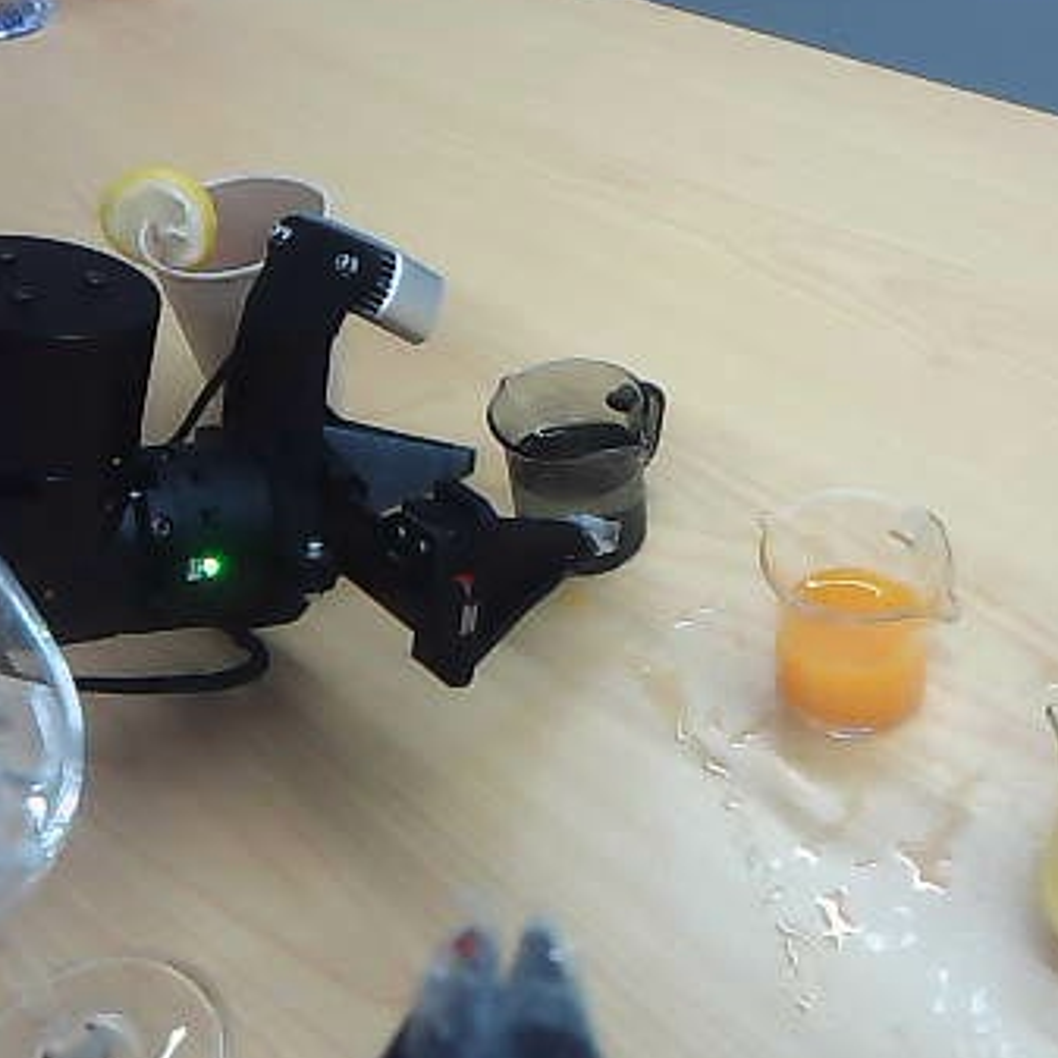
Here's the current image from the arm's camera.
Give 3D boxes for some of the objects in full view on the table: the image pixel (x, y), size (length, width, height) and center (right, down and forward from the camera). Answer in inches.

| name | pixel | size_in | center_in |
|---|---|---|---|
| glass of orange juice | [861, 582] | [4.4, 2.5, 1.7] | [4.5, 0.6, 19.4] |

